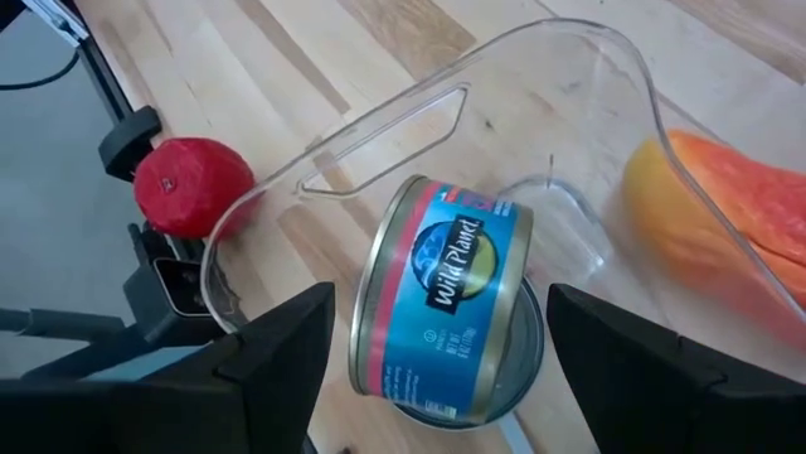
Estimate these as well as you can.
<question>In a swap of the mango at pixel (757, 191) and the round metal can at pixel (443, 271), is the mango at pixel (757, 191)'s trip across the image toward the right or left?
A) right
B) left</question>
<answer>B) left</answer>
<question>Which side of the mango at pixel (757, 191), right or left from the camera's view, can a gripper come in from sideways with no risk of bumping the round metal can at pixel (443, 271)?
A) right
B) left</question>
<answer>A) right</answer>
